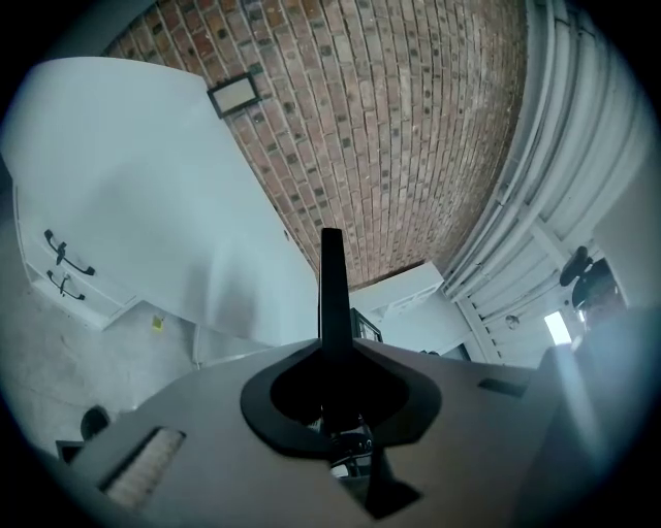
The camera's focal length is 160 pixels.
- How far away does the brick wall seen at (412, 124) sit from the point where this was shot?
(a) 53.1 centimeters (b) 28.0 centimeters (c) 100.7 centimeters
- a
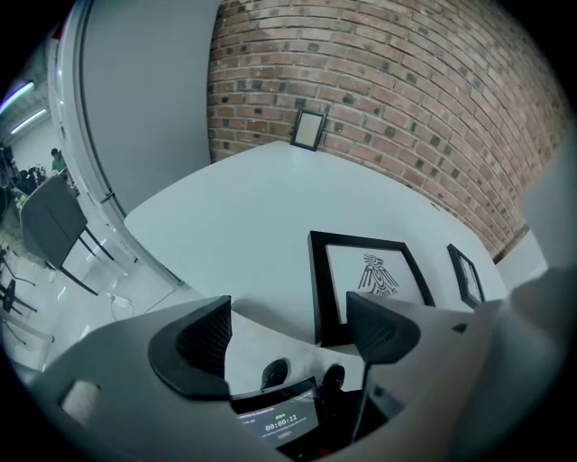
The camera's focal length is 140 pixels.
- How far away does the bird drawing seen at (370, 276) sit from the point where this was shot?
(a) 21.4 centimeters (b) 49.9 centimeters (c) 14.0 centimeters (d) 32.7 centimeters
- c
